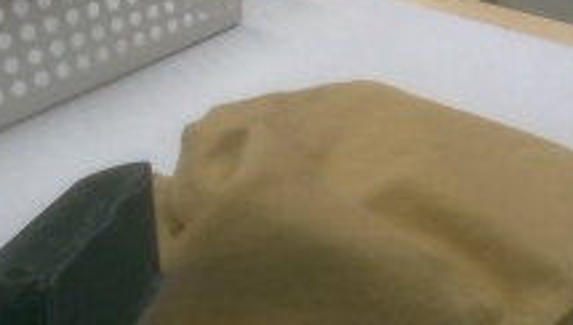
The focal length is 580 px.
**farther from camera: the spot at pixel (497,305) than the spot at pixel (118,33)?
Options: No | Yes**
No

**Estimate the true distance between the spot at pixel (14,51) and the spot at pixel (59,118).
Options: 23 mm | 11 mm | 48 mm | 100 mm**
48 mm

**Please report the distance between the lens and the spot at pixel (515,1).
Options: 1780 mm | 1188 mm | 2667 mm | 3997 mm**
1780 mm

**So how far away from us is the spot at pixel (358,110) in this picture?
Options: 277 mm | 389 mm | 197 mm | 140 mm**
277 mm

